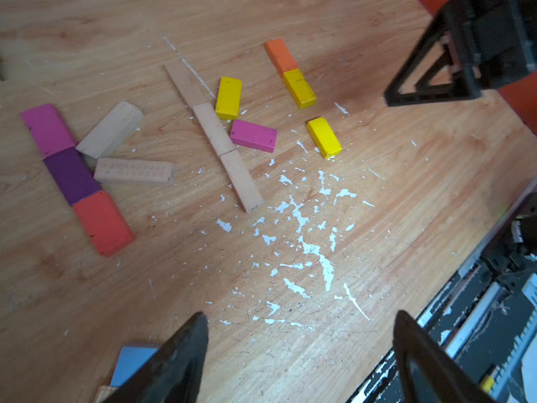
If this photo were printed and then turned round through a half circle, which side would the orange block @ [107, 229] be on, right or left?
Right
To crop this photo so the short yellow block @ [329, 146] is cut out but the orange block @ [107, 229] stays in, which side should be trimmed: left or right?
Right
